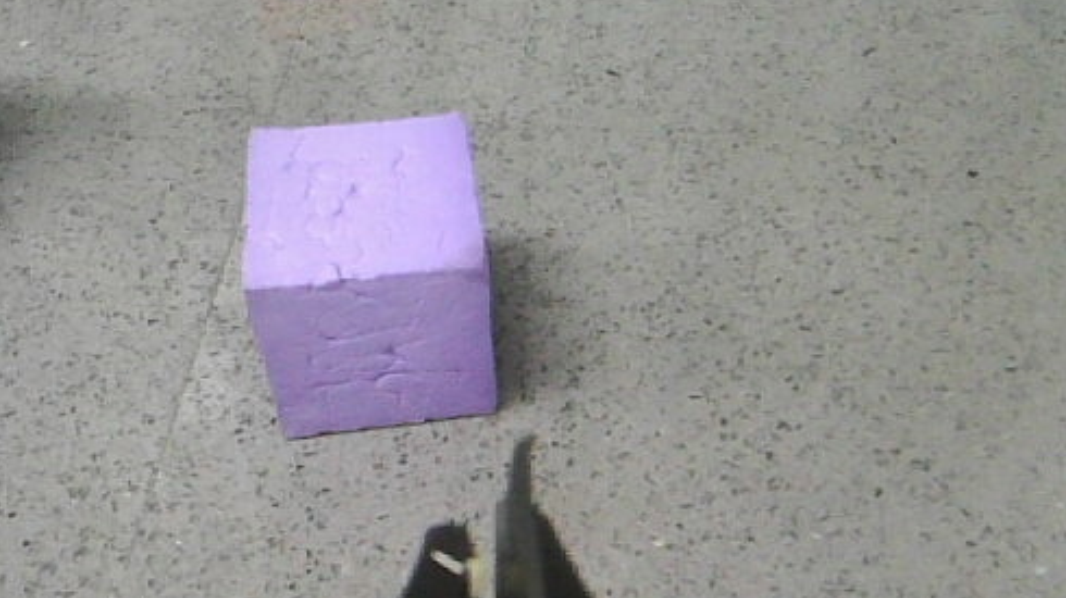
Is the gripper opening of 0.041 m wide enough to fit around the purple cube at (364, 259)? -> nope
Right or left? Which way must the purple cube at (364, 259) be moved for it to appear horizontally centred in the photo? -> right
